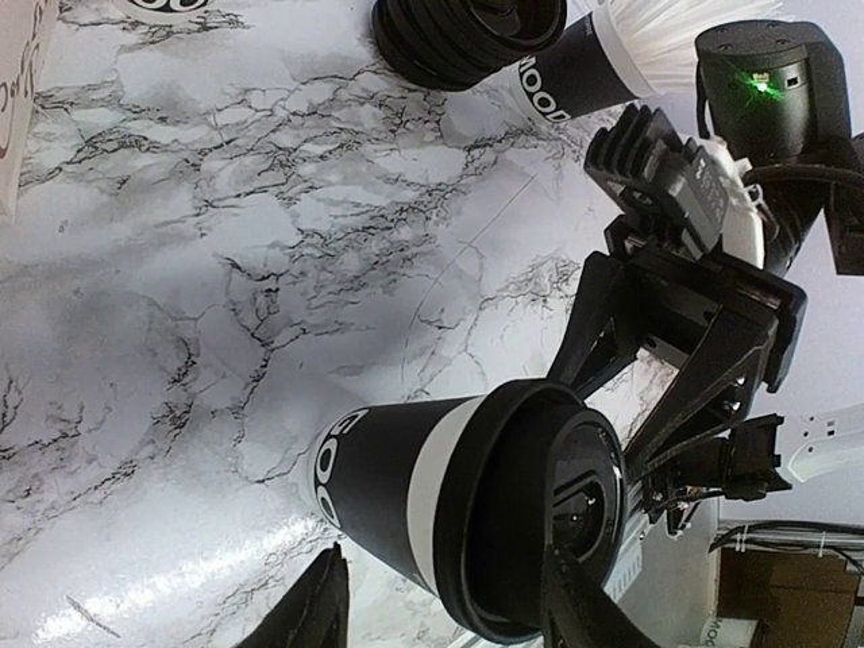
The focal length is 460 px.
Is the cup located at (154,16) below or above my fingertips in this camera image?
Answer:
Above.
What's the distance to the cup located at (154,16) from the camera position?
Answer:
~6.2 in.
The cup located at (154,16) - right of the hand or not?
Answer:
No.
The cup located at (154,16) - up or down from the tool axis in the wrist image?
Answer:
Up.
